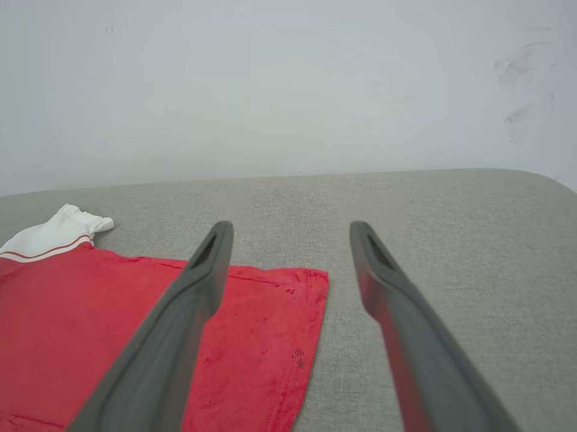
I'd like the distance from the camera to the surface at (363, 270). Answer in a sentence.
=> It's roughly 8.7 cm from the lens.
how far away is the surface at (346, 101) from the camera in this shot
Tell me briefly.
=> Close to 56.7 cm.
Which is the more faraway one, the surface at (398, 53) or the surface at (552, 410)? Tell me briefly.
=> The surface at (398, 53), by depth.
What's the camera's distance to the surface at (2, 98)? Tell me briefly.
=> 66.0 cm from the camera.
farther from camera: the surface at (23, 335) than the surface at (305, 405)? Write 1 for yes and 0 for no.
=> 1
